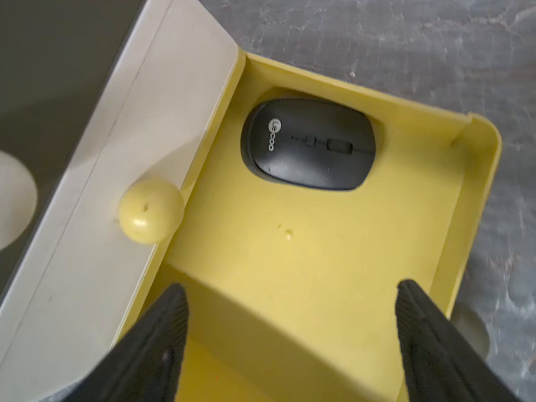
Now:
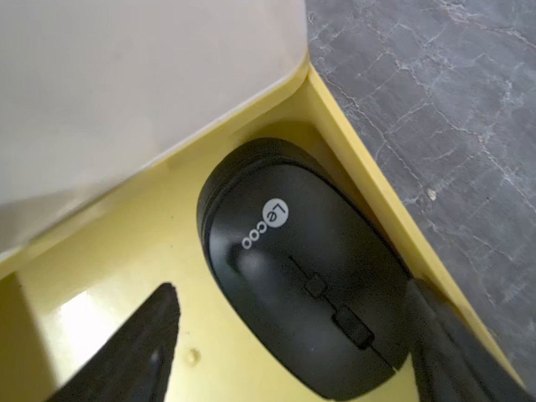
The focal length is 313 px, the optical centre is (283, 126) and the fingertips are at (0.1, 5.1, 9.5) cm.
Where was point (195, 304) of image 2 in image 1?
[275, 209]
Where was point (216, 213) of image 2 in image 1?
[252, 152]
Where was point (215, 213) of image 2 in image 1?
[252, 153]
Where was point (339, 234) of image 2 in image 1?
[310, 114]
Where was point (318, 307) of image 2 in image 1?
[319, 148]
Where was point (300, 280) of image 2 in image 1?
[303, 144]
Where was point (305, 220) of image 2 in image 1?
[290, 119]
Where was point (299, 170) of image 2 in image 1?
[275, 103]
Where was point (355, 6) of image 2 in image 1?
[261, 19]
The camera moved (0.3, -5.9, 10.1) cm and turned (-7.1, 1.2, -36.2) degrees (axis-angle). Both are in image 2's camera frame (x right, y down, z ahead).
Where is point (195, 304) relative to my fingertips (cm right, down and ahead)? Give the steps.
Match in image 1: (275, 209)
Lens distortion: small
With the camera's turn undone = (275, 209) rotated by (7.1, -1.2, 36.2) degrees = (234, 149)
Parallax in y = 149 - 304 = -155 px
Pixels from centre = 149 - 126 = 23 px
Depth = (focal length * move down - pixels from centre * move ahead) / parallax = (313 * (-5.9) - 23 * 10.1) / (-155) = (-1846.7 - 232.3) / (-155) = -2079 / (-155) = 13.4 cm
Right of the camera ≈ -3.8 cm
Down from the camera ≈ 7.1 cm
Offset = (right, down, depth) - fingertips = (-3.8, 7.1, 13.4) - (0.1, 5.1, 9.5) = (-3.9, 2.0, 3.9) cm
Between the fingers? no
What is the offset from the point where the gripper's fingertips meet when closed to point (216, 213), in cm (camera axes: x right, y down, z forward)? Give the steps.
Match in image 1: (252, 152)
Lens distortion: small
With the camera's turn undone = (252, 152) rotated by (7.1, -1.2, 36.2) degrees = (248, 90)
Parallax in y = 90 - 213 = -123 px
Pixels from centre = 90 - 126 = -36 px
Depth = (focal length * move down - pixels from centre * move ahead) / parallax = (313 * (-5.9) - (-36) * 10.1) / (-123) = (-1846.7 - (-363.6)) / (-123) = -1483.1 / (-123) = 12.1 cm
Right of the camera ≈ -2.6 cm
Down from the camera ≈ 3.1 cm
Offset = (right, down, depth) - fingertips = (-2.6, 3.1, 12.1) - (0.1, 5.1, 9.5) = (-2.7, -2.0, 2.6) cm
Between the fingers? no
